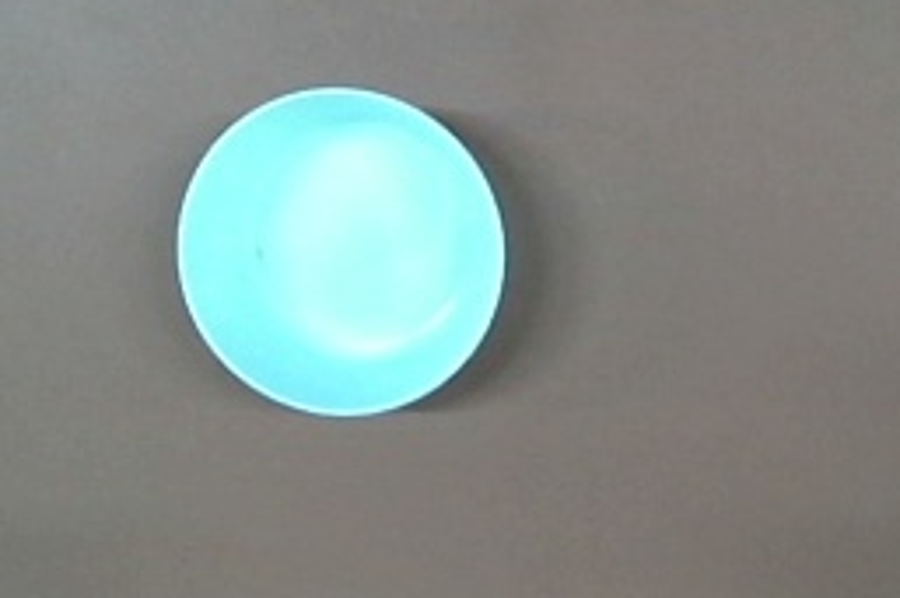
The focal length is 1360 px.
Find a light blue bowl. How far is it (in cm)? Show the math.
Pixel: (341, 218)
Opposite edges: (341, 89), (341, 414)
Apparent span = 414 - 89 = 325 px
Physical span ≈ 12.2 cm
Distance = focal length * physical span / apparent span = 1360 * 12.2 / 325 = 51.1 cm
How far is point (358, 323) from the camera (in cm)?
53.5
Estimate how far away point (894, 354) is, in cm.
52.4
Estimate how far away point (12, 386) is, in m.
0.553
